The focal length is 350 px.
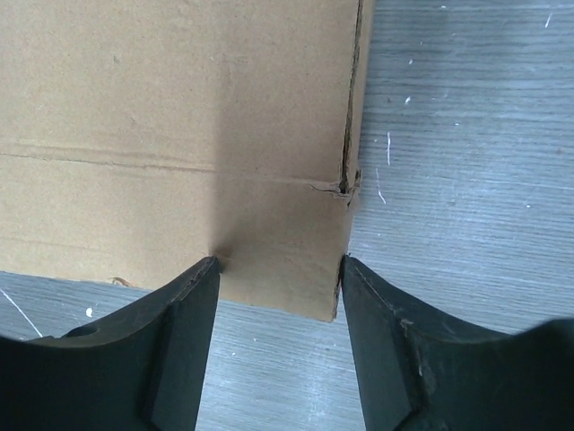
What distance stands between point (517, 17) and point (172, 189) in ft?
0.55

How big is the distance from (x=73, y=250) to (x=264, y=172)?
0.325 feet

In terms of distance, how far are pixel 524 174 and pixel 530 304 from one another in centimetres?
7.5

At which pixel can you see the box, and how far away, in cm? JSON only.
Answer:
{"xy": [180, 108], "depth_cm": 13.7}

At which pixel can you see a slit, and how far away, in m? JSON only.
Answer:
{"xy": [344, 180], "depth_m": 0.131}

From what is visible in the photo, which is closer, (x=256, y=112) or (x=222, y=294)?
(x=256, y=112)

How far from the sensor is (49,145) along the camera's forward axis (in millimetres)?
153

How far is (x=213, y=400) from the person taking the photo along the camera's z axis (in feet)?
0.92

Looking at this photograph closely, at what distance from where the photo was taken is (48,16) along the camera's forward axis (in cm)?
14.0

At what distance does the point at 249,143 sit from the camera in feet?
0.44

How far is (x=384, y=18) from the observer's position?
0.16 m

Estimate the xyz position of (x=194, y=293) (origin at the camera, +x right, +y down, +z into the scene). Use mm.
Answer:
(-27, 23, 110)

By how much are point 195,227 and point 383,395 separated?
9.6 centimetres

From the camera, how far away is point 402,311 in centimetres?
8.6

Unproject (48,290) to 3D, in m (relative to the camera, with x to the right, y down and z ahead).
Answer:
(-0.190, 0.058, 0.283)

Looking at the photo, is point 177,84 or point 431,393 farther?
point 177,84

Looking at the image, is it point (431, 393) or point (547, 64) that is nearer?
point (431, 393)

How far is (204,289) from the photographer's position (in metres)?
0.12

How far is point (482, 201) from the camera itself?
0.18 m
